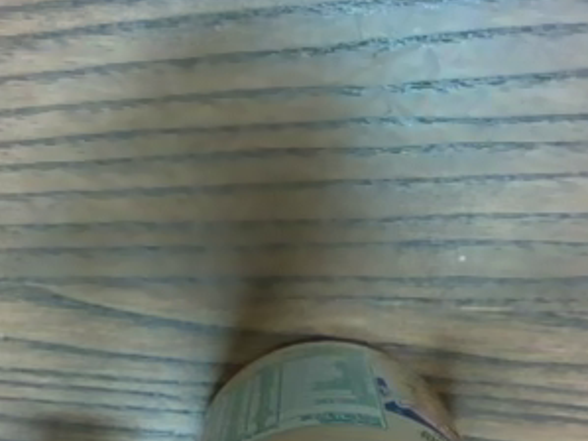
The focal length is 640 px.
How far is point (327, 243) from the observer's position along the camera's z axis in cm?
15.8

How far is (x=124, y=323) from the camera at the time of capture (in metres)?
0.16

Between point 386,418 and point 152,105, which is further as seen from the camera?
point 152,105

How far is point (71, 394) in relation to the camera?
0.16 m

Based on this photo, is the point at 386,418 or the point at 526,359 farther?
the point at 526,359

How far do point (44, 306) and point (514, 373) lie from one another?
12.2cm

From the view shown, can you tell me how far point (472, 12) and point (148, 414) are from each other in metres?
0.13

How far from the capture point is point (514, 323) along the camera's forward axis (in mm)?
161

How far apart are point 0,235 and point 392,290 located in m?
0.10

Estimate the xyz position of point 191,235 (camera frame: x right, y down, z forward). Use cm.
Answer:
(-2.5, 0.4, 15.7)

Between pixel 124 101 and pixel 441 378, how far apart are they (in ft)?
0.34

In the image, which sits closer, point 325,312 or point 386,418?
point 386,418

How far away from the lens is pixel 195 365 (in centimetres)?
16.2

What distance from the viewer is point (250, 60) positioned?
0.497 ft

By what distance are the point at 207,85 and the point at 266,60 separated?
1.5 centimetres

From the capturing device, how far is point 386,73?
152mm

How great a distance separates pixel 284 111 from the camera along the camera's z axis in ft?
0.50

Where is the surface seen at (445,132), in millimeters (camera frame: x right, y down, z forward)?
(36, -20, 154)

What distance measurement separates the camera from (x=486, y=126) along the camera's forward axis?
15.4 centimetres

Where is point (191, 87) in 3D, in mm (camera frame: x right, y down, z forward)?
(-24, -31, 152)
